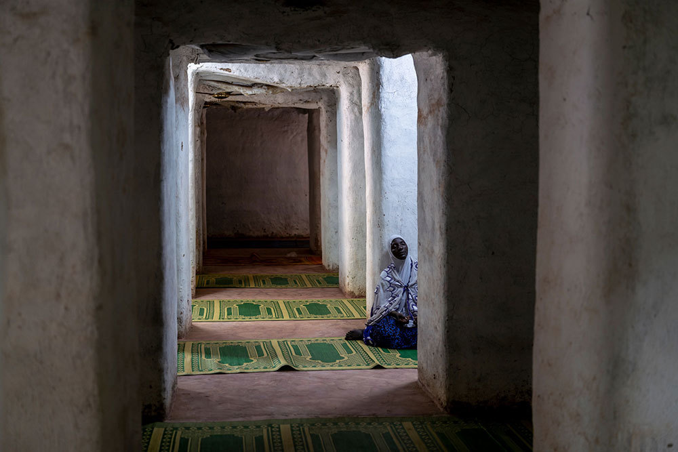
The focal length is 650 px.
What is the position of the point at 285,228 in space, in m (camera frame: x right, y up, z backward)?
(-1.41, -0.07, -16.98)

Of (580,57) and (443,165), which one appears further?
(443,165)

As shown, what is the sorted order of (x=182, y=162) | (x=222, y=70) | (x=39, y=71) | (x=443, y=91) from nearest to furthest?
(x=39, y=71), (x=443, y=91), (x=182, y=162), (x=222, y=70)

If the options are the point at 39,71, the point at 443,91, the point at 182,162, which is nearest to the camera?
the point at 39,71

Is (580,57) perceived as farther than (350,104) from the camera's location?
No

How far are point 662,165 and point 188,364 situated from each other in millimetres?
4520

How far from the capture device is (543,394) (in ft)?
7.56

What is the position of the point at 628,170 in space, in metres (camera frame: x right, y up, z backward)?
(0.92, 0.18, -2.07)

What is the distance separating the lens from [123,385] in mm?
2217

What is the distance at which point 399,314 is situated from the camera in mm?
6395

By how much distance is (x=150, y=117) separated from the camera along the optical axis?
411cm

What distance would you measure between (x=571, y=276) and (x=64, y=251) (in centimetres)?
160

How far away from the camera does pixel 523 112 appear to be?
4309mm

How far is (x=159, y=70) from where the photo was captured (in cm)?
411

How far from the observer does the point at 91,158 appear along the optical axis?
6.32 feet

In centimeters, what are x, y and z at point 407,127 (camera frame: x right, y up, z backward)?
(74, 108, -709)

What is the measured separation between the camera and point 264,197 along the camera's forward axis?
1681 cm

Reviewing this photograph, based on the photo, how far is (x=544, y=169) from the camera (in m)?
2.31

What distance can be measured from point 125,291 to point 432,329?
2.80 metres

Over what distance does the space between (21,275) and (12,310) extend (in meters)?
0.11

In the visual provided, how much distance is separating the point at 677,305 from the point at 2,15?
2.28 meters

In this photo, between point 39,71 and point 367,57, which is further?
point 367,57

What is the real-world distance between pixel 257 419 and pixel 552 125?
2.93m
